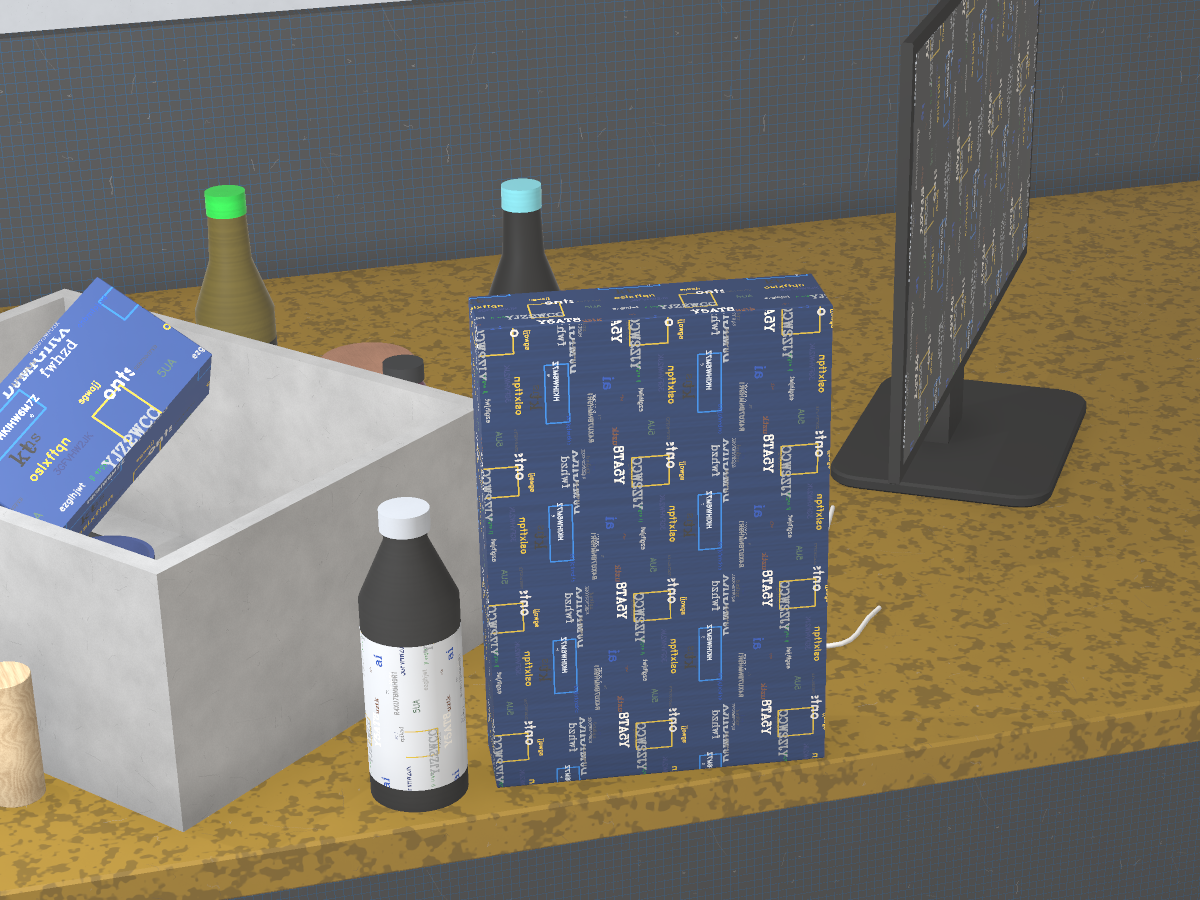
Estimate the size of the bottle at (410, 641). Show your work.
True size ≈ 19.3 cm
Opposite edges: (403, 497), (420, 811)
Apparent size = √((420 − 403)² + (811 − 497)²) = 314 px
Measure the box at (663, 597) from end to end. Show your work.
True size ≈ 30.3 cm
Opposite edges: (649, 285), (671, 771)
Apparent size = √((671 − 649)² + (771 − 285)²) = 486 px
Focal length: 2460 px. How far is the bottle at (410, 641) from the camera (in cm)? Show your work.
Distance = focal length × true size / apparent size = 2460 × 19.3 / 314 = 151.2 cm
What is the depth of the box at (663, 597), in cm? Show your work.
Distance = focal length × true size / apparent size = 2460 × 30.3 / 486 = 153.4 cm
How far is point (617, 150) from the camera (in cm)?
238.0
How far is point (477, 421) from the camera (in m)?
1.421
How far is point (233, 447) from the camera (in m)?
1.750
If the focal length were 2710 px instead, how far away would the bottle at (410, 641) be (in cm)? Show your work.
Distance = focal length × true size / apparent size = 2710 × 19.3 / 314 = 166.6 cm
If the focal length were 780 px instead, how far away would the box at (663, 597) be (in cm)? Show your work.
Distance = focal length × true size / apparent size = 780 × 30.3 / 486 = 48.6 cm
